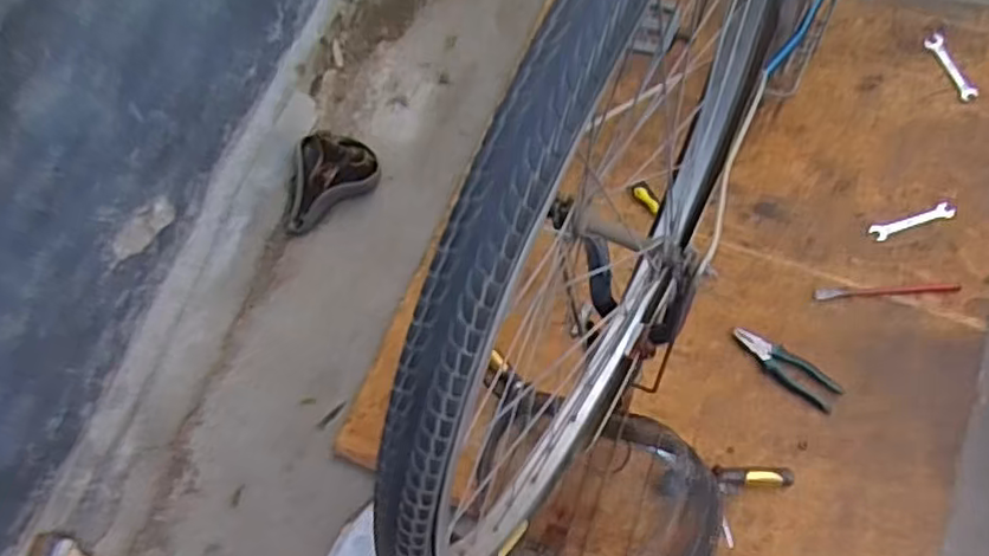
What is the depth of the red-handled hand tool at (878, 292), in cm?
126.3
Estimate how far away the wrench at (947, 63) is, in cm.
140.5
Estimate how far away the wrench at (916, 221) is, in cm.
130.1
